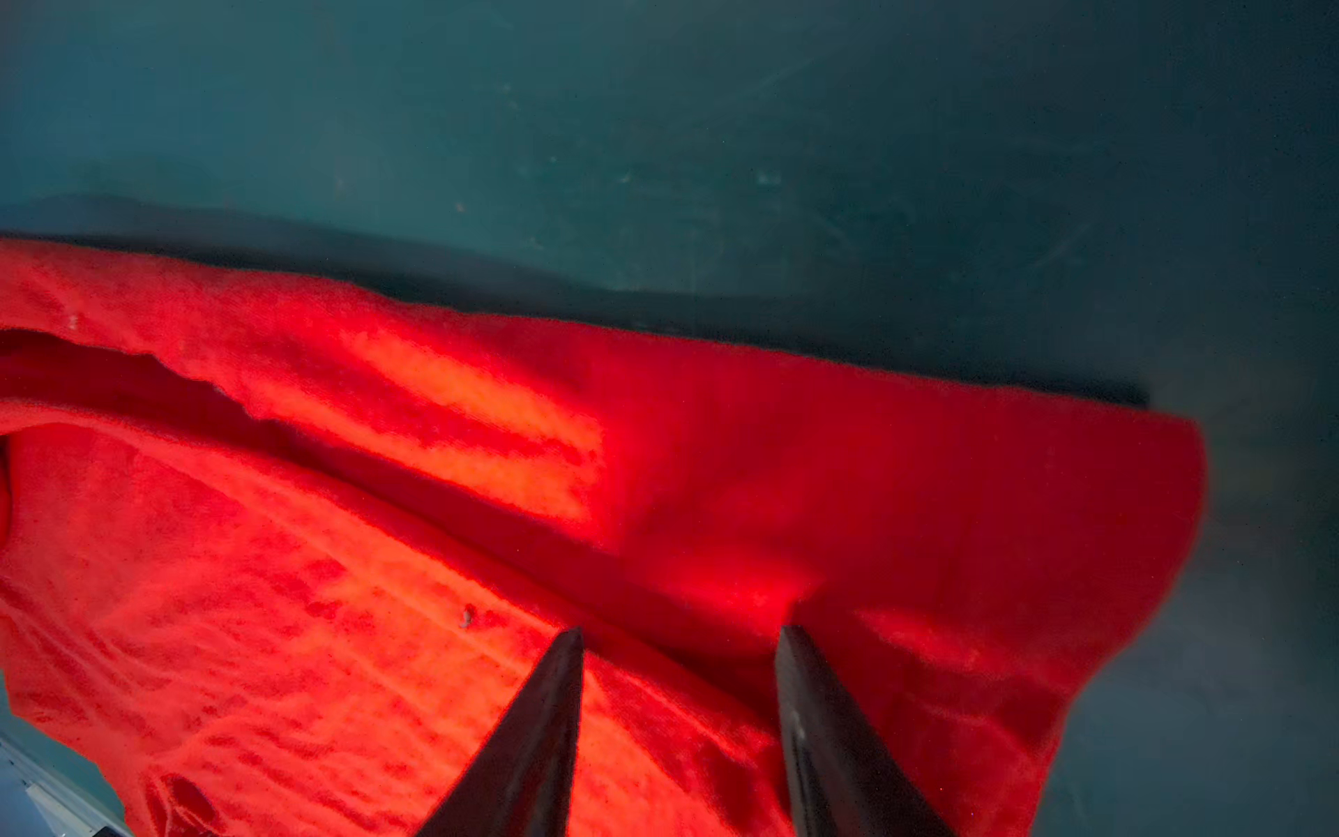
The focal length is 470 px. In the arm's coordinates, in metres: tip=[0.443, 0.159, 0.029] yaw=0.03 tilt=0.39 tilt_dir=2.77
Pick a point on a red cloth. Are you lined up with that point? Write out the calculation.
Red cloth: at (304, 463)
Spot straight below the gripper: (680, 635)
Error right in the image ~ -0.105 m
Error up in the image ~ 0.023 m
Image right, in the arm's axes = (cos(yaw), sin(yaw)) = (cos(0.03), sin(0.03)) = (1.000, 0.030)
Image up, in the arm's axes = (-sin(yaw), cos(yaw)) = (-0.030, 1.000)
Move = error right * image right + error up * image up = -0.105 * (1.000, 0.030) + 0.023 * (-0.030, 1.000) = (-0.106, 0.020) m
Target = tip + move = (0.443, 0.159) + (-0.106, 0.020) = (0.337, 0.179) m
Length of the move = sqrt((-0.106)**2 + 0.020**2) = 0.108 m
Lined up (within 0.02 m)? 0.108 >= 0.02, so no
